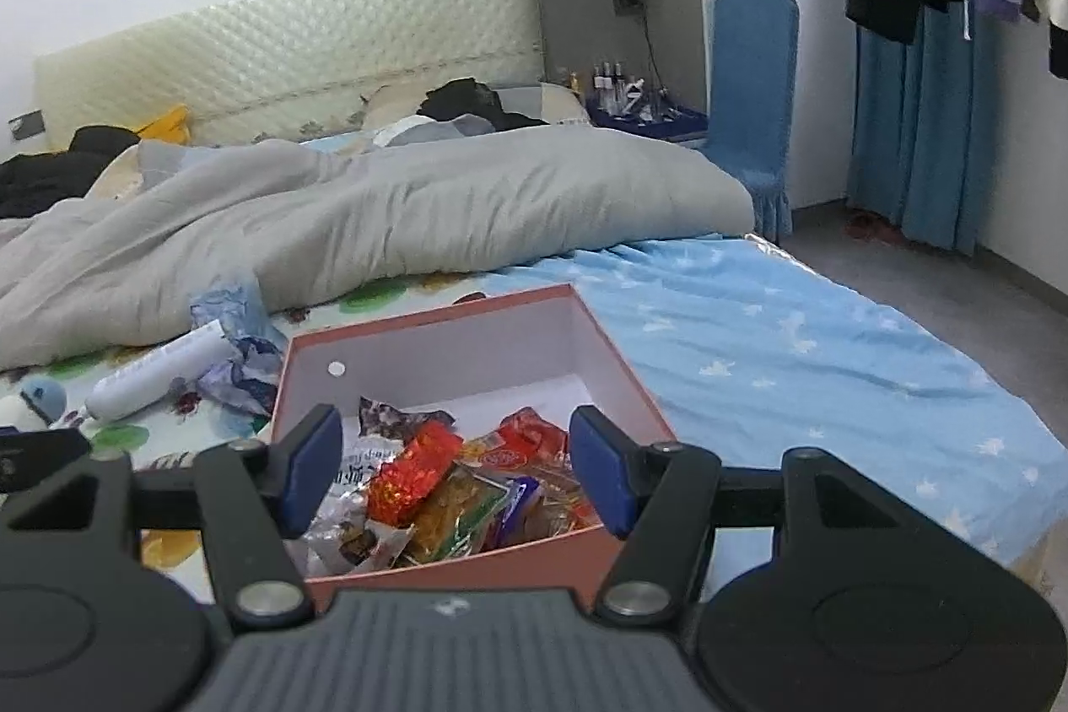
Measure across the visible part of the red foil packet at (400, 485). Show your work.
Actual size ≈ 10.2 cm
Endpoints: (374, 520), (445, 428)
Size in the image = √((445 - 374)² + (520 - 428)²) = 116 px
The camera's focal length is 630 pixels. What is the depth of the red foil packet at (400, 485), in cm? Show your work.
Depth = focal length · actual size / size in the image = 630 · 10.2 / 116 = 55.4 cm
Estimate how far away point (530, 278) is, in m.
0.942
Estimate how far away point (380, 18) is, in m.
2.015
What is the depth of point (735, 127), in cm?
178.5
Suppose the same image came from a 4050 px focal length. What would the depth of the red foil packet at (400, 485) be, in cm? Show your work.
Depth = focal length · actual size / size in the image = 4050 · 10.2 / 116 = 356.1 cm
